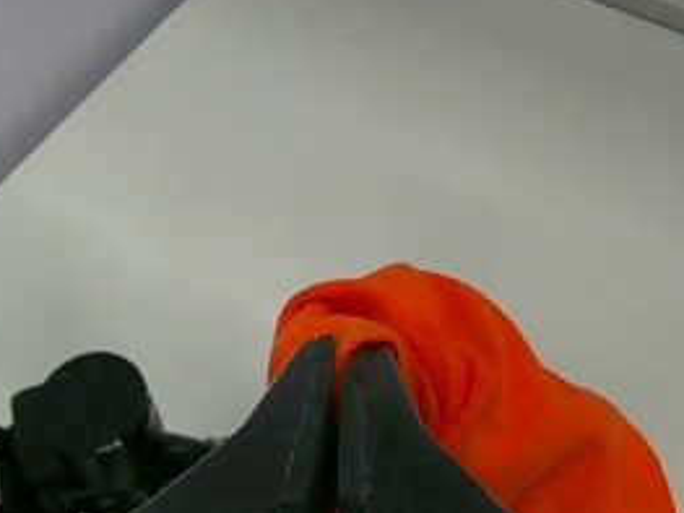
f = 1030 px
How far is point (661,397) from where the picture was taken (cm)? 69.0 centimeters.
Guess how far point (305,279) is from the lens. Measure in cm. 80.8 centimeters.
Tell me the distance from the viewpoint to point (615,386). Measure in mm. 702 millimeters.
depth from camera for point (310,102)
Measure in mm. 899 millimeters.
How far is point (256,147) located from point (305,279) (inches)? 5.7 inches.
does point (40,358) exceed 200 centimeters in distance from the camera No.
